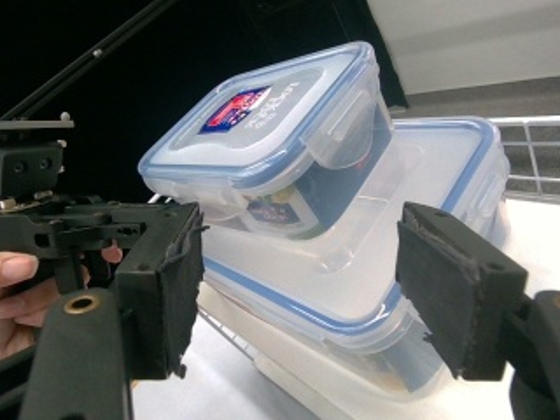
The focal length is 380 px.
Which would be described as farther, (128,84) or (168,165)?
(128,84)

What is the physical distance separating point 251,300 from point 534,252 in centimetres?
14.1

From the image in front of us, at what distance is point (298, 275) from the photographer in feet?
0.537

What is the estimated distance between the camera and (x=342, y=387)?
0.188 metres

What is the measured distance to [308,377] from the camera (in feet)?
0.664

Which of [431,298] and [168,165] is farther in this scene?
[168,165]

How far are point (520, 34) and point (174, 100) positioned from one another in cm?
122.0

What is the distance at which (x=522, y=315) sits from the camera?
0.230 feet

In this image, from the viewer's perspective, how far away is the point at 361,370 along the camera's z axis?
177 mm

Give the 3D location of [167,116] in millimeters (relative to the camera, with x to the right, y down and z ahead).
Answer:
(-353, -293, 1178)

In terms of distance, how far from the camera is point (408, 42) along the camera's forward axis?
5.371 ft

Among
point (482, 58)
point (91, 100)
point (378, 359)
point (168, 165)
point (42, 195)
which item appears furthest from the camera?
point (482, 58)

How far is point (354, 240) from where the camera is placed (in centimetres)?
16.1

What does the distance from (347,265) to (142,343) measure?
0.328 feet

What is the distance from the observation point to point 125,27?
107.0cm

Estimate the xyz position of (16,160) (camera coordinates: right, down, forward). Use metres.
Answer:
(-0.167, -0.032, 0.235)

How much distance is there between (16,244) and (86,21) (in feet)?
3.433

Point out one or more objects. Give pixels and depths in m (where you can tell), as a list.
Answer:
- large box (387, 244): 0.152 m
- small box (275, 132)
